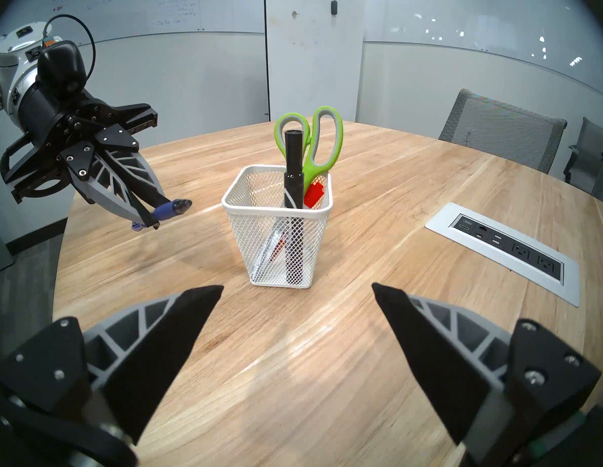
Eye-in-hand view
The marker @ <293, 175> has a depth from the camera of 20.6 centimeters.
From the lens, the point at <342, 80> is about 239.1 centimeters away.
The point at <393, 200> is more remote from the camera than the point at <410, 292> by 17.2 centimeters.
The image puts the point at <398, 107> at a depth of 248.6 centimeters.
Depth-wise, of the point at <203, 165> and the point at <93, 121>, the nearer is the point at <93, 121>.
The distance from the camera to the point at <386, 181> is 50.8 centimeters.
